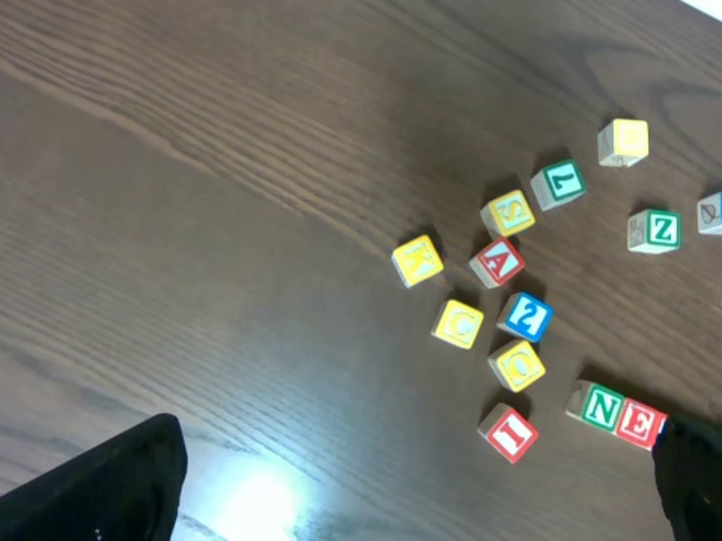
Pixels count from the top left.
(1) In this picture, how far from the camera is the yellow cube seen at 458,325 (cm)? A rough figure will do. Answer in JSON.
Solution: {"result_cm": 37}
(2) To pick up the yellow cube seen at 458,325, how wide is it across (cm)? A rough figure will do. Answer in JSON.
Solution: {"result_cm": 3}
